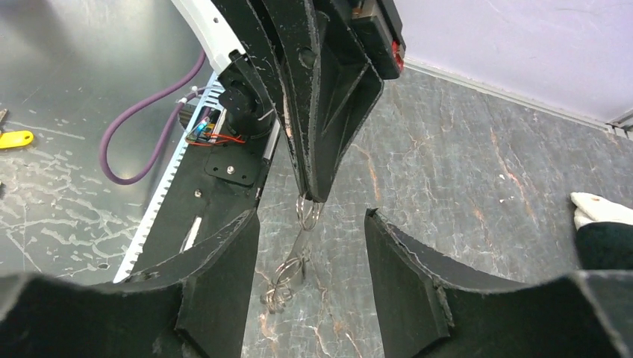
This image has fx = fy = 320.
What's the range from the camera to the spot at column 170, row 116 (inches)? Depth: 17.9 in.
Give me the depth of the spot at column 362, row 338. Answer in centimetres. About 39.5 cm.
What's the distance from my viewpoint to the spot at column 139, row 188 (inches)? I'd say 16.2 in.
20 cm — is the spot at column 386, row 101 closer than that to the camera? no
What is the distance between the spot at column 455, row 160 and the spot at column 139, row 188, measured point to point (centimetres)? 48.3 cm or so.
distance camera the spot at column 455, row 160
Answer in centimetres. Estimated at 54.3 cm.
